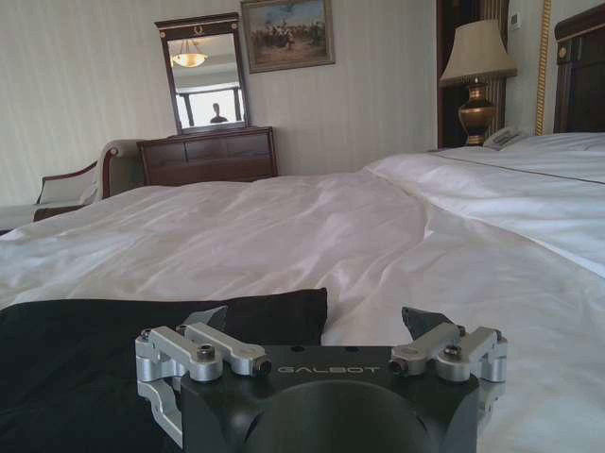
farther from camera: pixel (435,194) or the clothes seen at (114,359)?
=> Pixel (435,194), it's more distant.
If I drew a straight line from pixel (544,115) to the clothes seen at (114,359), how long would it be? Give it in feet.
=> My estimate is 7.8 ft.
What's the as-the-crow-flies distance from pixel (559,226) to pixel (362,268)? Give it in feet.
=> Looks like 1.0 ft.
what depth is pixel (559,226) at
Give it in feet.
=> Pixel (559,226) sits about 1.7 ft away.
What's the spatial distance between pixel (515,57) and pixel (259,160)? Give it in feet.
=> 6.4 ft or so.
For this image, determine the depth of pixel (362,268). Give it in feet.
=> Around 1.7 ft.
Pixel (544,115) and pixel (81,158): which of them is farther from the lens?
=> The farther one is pixel (81,158).
